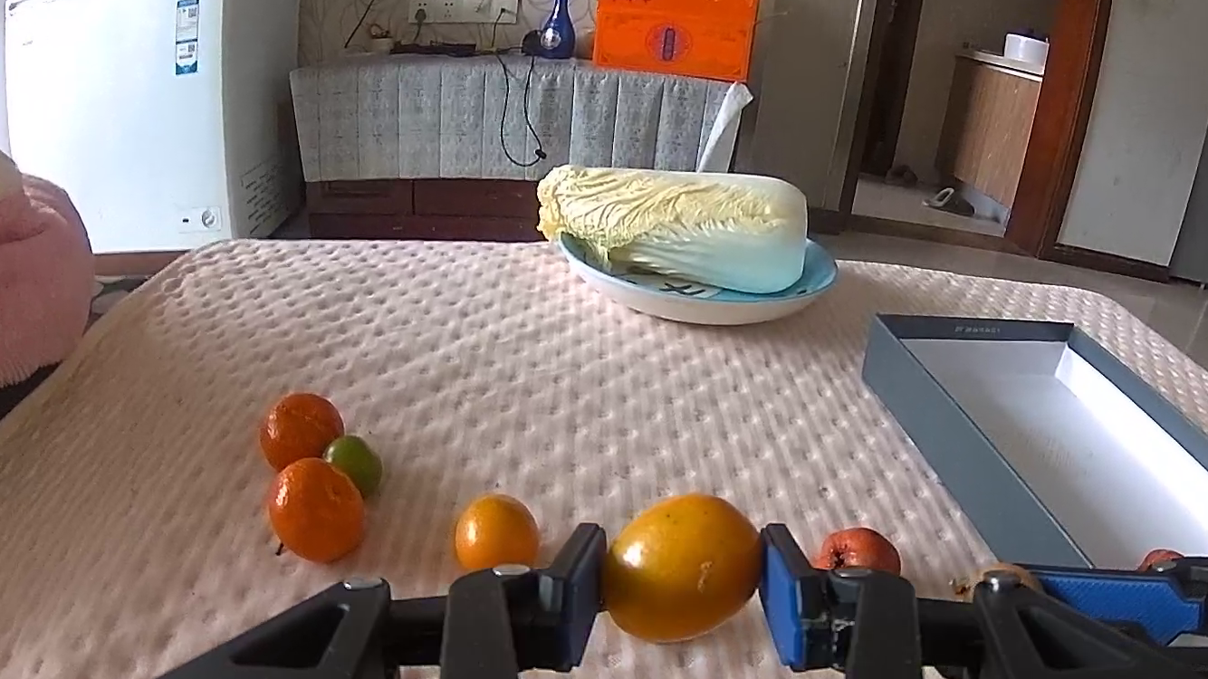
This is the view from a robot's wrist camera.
Input: What horizontal direction, left or right, takes the yellow-orange citrus to the grey box @ (967, 331) in this picture?
Output: right
Input: Based on the image, is the yellow-orange citrus more than 2 centimetres across? Write 1 for yes and 0 for no.
Output: 1
Input: Using the cabbage as the anchor, say whether the small orange @ (494, 531) is right or left of it in the image.
Output: left
Input: If the robot picked up the cabbage and set it down at the yellow-orange citrus, would the object move farther from the camera or closer to the camera?
Output: closer
Input: which direction in depth does the yellow-orange citrus travel to get to the small orange @ (494, 531): farther from the camera or closer to it?
Output: farther
Input: compared to the small orange @ (494, 531), is the grey box @ (967, 331) closer to or farther from the camera?
Output: farther
